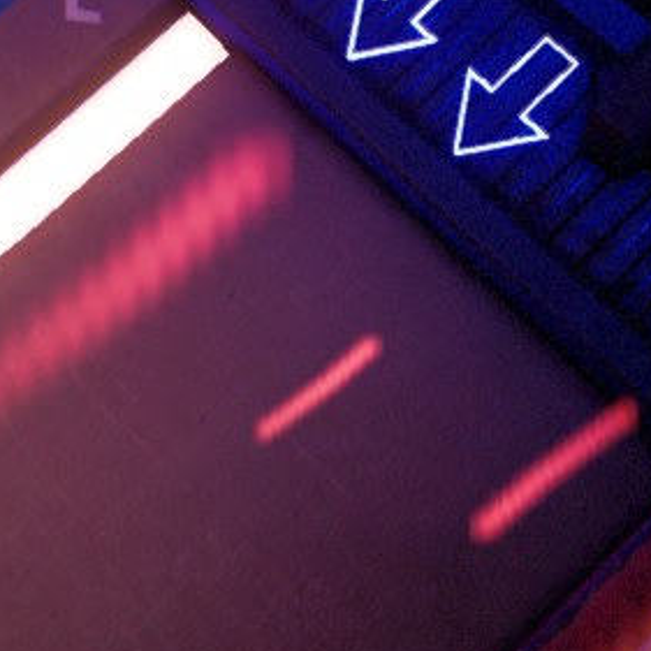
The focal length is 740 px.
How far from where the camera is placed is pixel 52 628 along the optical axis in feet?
22.1

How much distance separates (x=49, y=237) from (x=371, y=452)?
403cm

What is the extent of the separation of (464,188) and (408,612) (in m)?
3.80

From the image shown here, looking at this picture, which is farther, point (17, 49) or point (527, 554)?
point (17, 49)

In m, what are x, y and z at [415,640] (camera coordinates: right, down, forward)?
(0.81, 2.81, 6.23)

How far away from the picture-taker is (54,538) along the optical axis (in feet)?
23.1

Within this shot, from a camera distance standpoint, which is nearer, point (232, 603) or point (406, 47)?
point (232, 603)

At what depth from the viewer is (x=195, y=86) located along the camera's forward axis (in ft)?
27.5

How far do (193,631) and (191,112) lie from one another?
523cm

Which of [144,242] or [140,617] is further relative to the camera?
[144,242]

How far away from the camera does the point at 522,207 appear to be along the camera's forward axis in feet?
21.9

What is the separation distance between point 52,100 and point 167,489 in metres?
4.22

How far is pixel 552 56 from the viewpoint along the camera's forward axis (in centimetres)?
703

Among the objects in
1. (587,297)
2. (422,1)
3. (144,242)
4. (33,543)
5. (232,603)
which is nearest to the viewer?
(587,297)

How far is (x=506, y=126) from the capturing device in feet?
22.8

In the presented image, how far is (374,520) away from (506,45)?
459 cm

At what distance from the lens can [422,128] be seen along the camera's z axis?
7138mm

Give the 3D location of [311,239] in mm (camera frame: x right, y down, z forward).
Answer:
(-90, -803, 7664)

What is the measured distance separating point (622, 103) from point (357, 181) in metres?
2.70

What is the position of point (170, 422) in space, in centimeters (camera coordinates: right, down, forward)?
(-146, 99, 734)

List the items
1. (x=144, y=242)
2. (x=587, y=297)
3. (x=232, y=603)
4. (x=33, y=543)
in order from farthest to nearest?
(x=144, y=242), (x=33, y=543), (x=232, y=603), (x=587, y=297)

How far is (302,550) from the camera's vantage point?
6695mm

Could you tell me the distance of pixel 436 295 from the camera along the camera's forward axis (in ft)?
23.7
